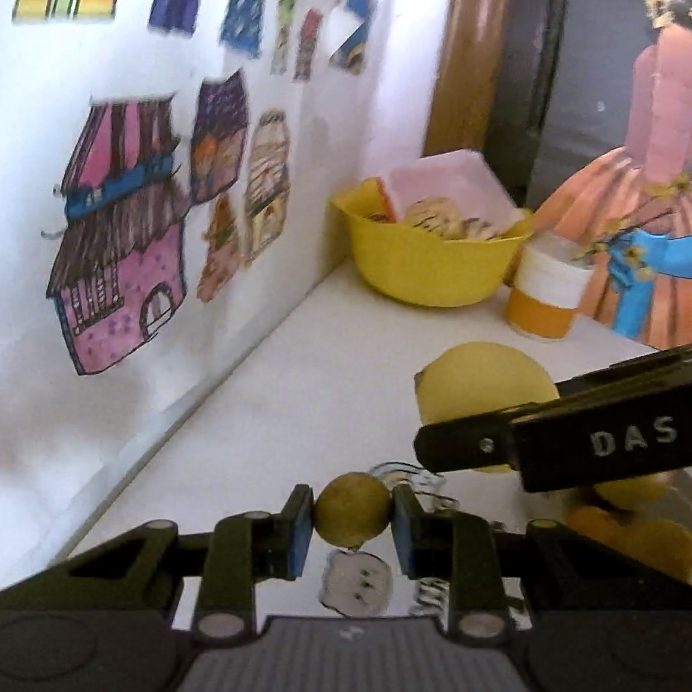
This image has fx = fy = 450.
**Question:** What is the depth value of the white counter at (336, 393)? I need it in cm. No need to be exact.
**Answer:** 32 centimeters.

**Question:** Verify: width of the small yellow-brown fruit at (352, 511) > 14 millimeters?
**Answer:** Yes.

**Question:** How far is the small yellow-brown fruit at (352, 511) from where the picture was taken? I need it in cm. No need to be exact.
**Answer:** 13 centimeters.

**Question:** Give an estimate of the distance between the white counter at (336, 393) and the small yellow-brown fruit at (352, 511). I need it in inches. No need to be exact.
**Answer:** 7 inches.

